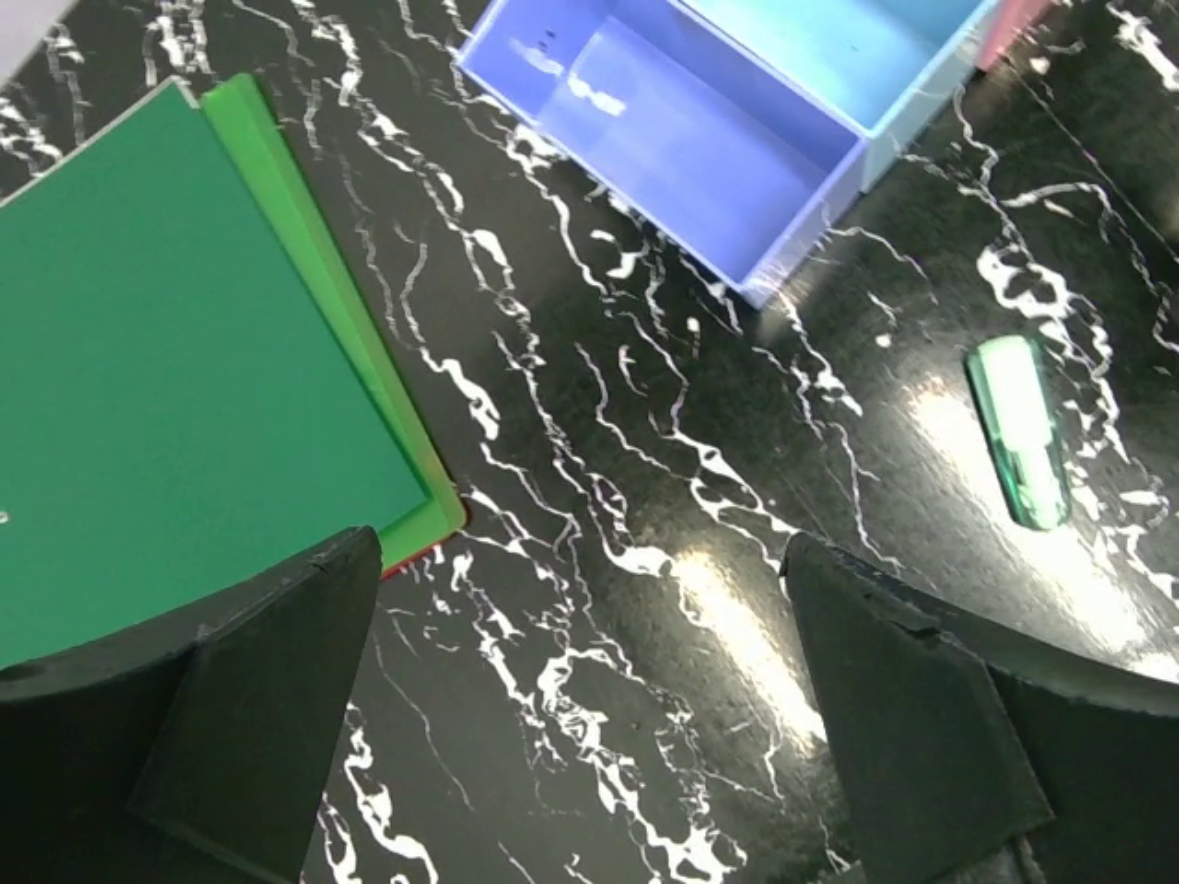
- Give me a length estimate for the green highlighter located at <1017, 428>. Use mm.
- close to 86 millimeters
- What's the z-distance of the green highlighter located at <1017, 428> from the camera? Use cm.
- 30.7 centimeters from the camera.
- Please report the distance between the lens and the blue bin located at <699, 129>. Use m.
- Around 0.356 meters.
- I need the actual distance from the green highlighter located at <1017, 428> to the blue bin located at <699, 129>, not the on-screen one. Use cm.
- Approximately 20.4 centimeters.
